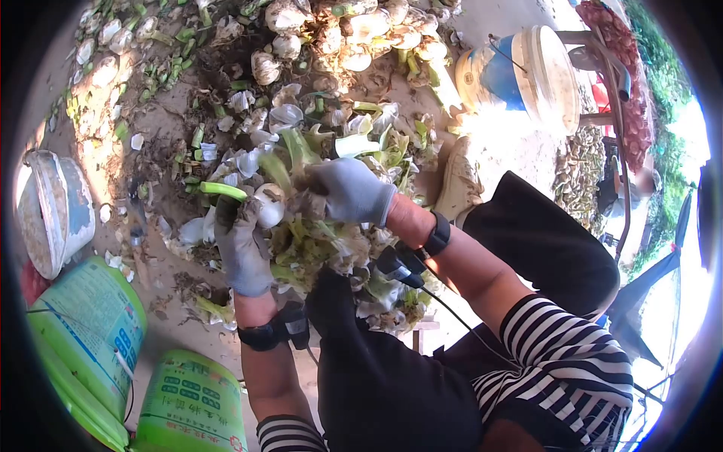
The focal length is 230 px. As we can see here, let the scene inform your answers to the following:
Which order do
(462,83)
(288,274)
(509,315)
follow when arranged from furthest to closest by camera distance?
1. (462,83)
2. (288,274)
3. (509,315)

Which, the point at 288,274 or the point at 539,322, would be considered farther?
the point at 288,274

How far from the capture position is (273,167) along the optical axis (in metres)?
0.282

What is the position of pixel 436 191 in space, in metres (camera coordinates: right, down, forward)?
(0.175, -0.064, 0.540)

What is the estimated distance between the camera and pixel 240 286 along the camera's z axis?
0.765 feet

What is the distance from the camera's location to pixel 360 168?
0.279 m

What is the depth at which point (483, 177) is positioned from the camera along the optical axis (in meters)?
0.586

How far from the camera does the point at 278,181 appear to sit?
282mm

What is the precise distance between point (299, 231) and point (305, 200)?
95mm

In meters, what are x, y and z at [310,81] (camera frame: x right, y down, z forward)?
(-0.093, -0.237, 0.342)

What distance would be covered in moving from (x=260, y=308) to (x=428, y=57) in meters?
0.499

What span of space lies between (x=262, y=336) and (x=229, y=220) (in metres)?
0.150

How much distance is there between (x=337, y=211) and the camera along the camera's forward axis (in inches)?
10.11

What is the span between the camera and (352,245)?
14.70 inches

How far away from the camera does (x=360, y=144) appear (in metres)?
0.357

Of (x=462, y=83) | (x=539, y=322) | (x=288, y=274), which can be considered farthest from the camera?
(x=462, y=83)

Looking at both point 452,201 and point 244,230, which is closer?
point 244,230

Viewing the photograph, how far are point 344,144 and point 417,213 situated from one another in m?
0.157

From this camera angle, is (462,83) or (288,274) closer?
(288,274)

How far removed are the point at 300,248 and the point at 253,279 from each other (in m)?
0.099

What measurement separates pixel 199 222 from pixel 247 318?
0.225 meters

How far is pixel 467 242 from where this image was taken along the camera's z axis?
0.277 m

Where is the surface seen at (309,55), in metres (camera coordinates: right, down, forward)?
(-0.092, -0.275, 0.312)
